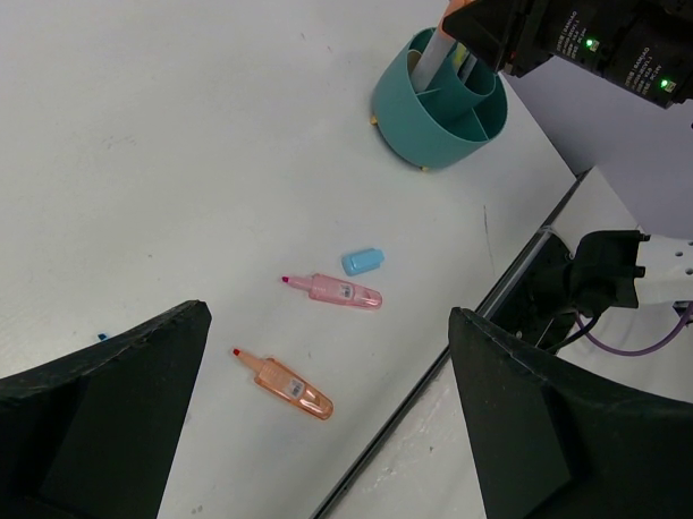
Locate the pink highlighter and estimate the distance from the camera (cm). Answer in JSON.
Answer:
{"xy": [335, 291], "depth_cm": 46.5}

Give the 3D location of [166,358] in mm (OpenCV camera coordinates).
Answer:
(-48, 26, 117)

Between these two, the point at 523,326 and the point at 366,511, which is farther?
the point at 523,326

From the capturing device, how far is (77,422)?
7.8 cm

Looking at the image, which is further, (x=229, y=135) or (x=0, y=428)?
(x=229, y=135)

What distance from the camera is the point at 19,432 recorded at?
6.4 centimetres

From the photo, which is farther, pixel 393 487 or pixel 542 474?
pixel 393 487

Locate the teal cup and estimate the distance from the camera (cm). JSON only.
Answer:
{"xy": [423, 130], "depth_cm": 49.3}

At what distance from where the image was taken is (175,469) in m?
0.368

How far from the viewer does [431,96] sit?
1.660ft

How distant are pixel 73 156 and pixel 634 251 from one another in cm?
57.0

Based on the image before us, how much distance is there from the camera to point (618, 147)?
0.710m

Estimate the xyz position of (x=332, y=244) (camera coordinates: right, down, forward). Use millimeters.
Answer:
(-15, -17, 491)

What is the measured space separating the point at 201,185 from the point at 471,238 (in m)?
0.346

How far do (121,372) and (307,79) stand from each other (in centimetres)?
49.9

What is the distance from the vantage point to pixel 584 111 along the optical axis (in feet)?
2.326

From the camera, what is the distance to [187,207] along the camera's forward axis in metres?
0.429

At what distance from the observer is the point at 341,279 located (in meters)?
0.483

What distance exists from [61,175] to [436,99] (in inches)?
15.16
